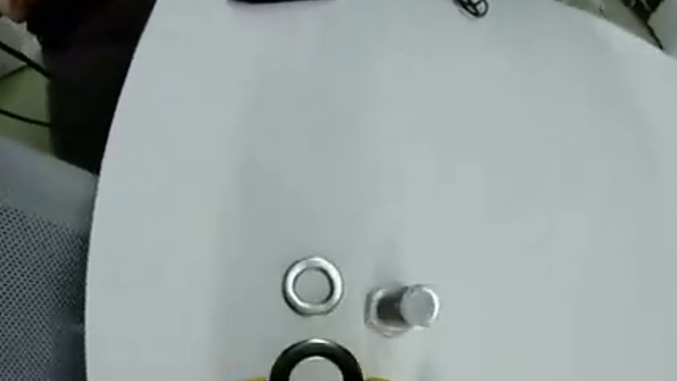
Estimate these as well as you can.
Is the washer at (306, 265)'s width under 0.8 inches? No
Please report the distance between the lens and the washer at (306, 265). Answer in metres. 0.204
